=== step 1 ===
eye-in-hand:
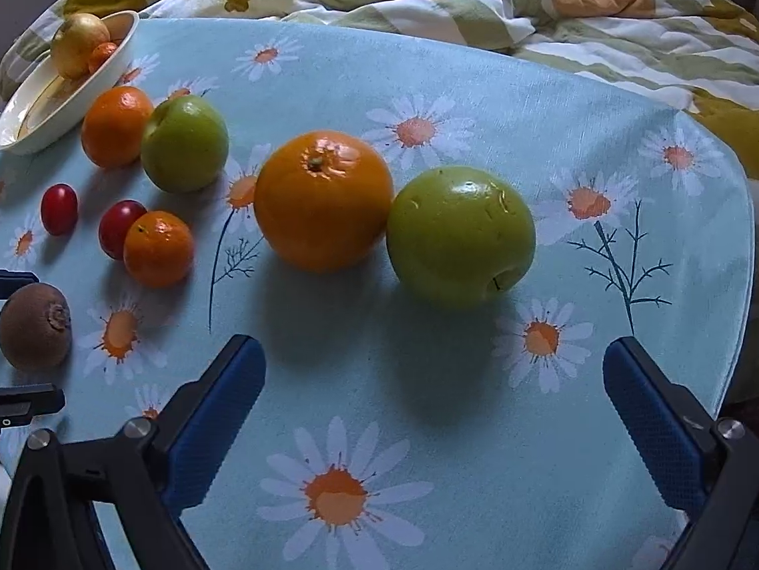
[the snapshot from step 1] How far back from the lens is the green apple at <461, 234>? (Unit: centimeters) 13.0
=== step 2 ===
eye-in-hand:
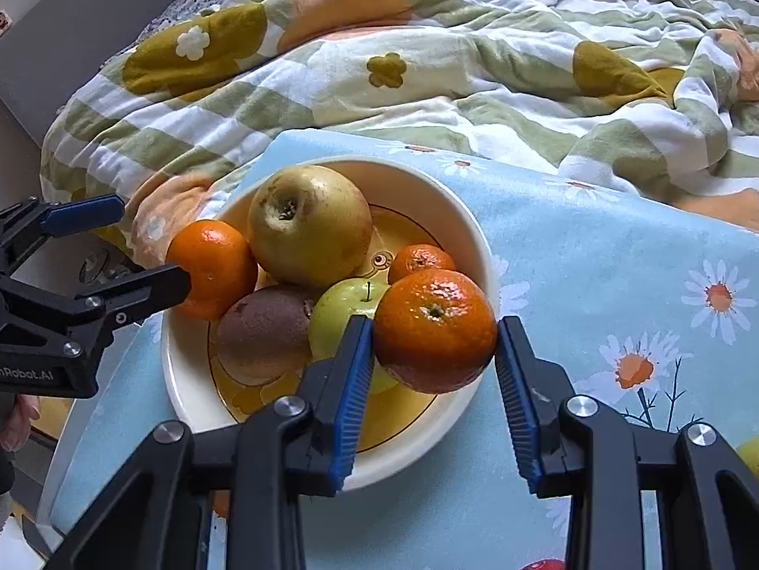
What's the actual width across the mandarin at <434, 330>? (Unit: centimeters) 3.5
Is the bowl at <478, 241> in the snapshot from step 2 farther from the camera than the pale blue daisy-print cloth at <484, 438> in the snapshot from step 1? Yep
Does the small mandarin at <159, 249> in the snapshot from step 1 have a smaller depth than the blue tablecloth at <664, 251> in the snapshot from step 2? Yep
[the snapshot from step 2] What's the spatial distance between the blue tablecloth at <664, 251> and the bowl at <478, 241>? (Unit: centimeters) 12.3
